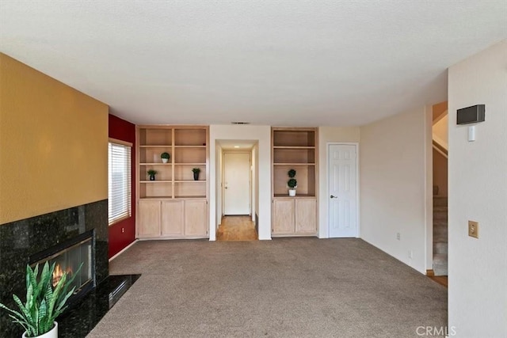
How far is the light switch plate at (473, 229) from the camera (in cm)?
191.6
